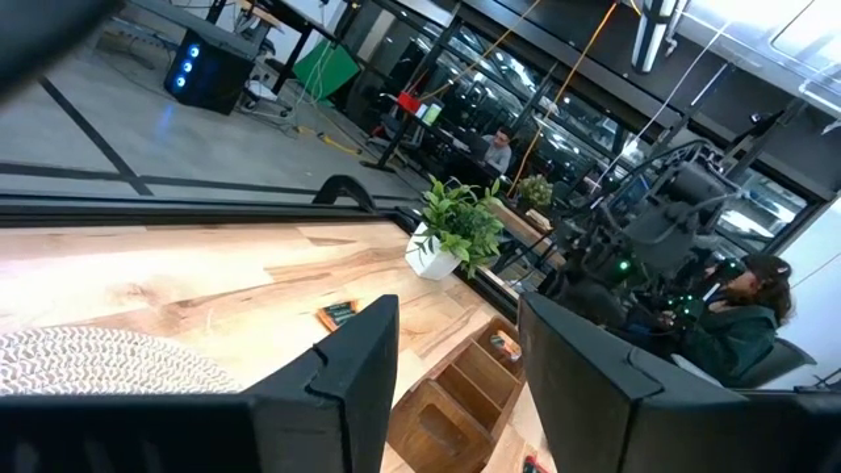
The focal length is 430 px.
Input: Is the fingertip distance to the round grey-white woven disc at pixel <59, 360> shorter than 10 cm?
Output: no
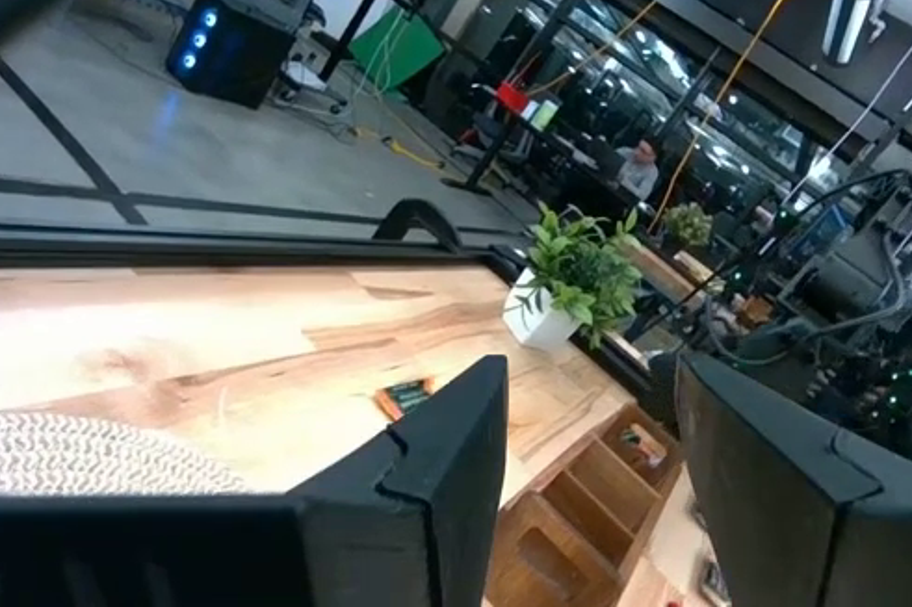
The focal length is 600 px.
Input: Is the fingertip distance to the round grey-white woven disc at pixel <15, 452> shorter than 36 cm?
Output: yes
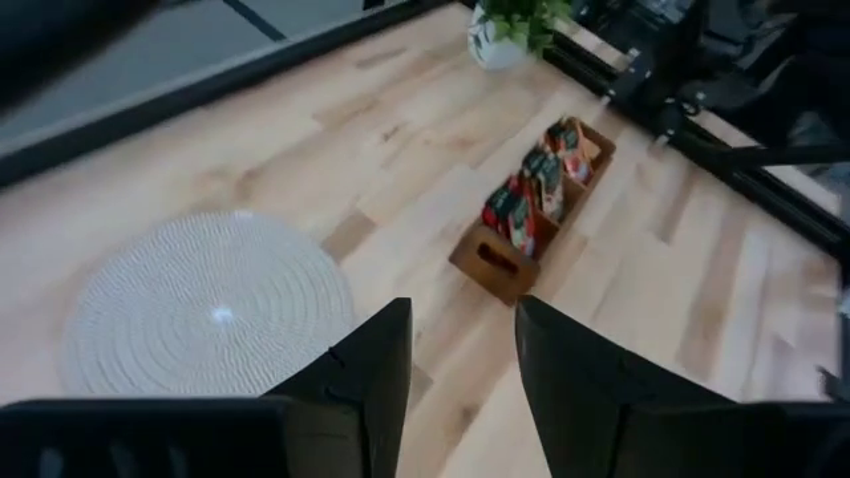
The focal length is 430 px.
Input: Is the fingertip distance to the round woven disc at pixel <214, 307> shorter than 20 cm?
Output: no
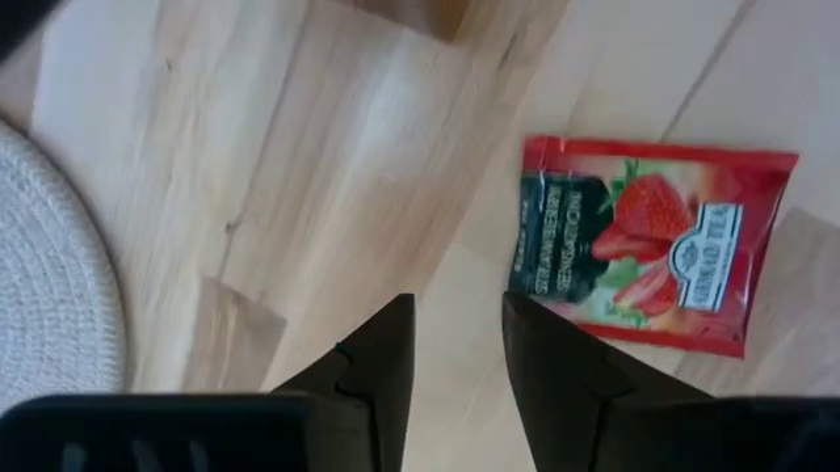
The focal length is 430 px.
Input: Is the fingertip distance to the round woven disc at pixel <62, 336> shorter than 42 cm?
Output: yes
